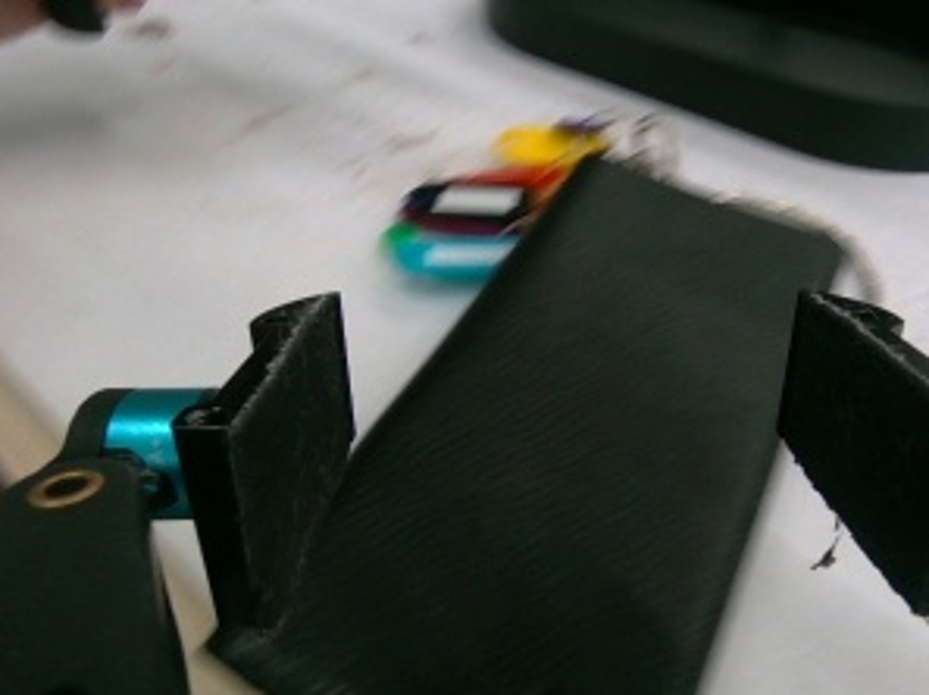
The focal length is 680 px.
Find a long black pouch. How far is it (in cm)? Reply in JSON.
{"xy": [495, 624], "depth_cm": 13.8}
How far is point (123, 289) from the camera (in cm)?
23.6
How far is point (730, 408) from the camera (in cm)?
16.7
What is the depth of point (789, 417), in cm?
10.7
